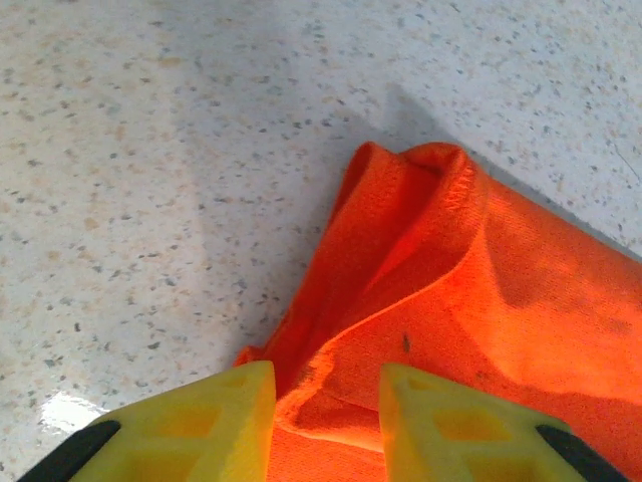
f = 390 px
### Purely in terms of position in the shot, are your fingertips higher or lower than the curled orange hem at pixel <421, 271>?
lower

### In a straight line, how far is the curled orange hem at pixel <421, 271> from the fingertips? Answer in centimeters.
6.4

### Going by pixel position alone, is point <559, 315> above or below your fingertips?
above

